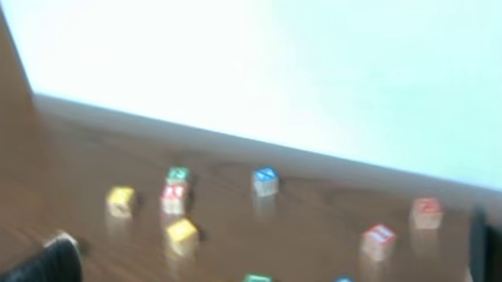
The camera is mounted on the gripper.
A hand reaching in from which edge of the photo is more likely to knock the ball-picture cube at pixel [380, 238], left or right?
Right.
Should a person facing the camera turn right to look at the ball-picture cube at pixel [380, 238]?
No.
